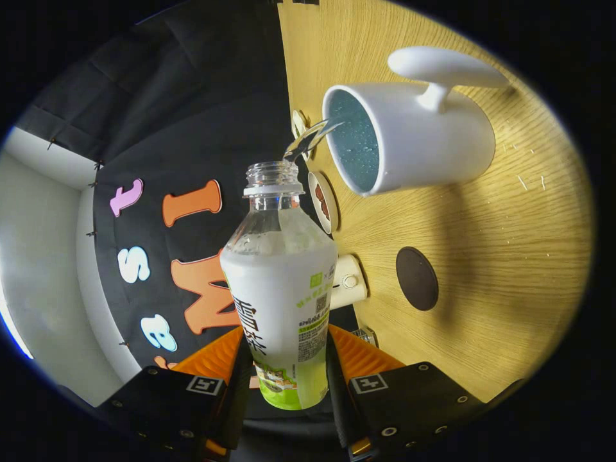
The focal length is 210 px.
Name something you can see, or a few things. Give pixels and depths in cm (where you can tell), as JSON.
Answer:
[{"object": "black cloth wall", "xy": [180, 115], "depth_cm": 83.1}, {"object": "bottle", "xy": [280, 289], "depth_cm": 8.2}, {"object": "dark round coaster", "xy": [417, 278], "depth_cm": 23.5}, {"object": "white cup", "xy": [424, 144], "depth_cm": 8.1}, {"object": "wood-grain desk", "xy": [514, 256]}]

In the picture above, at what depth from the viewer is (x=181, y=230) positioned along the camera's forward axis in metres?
0.74

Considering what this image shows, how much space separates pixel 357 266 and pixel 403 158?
38.9 centimetres

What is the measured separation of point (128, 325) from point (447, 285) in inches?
53.28

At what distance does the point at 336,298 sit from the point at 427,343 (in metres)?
0.24

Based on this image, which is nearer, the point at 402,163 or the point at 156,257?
the point at 402,163

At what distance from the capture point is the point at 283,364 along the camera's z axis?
0.314 feet

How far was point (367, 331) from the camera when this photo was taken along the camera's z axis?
1.528 ft

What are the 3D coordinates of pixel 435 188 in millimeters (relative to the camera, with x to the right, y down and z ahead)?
(122, -46, 170)

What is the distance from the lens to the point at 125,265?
2.440 ft

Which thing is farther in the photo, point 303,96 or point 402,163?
point 303,96

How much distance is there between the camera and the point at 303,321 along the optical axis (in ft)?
0.30

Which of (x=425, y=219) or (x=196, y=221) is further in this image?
(x=196, y=221)

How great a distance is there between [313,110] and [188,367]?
0.53 meters

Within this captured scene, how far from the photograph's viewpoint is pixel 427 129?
0.253 ft

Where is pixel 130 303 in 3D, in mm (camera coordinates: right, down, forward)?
(-889, 418, 717)

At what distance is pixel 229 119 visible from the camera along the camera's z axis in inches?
32.38

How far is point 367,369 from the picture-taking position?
78mm
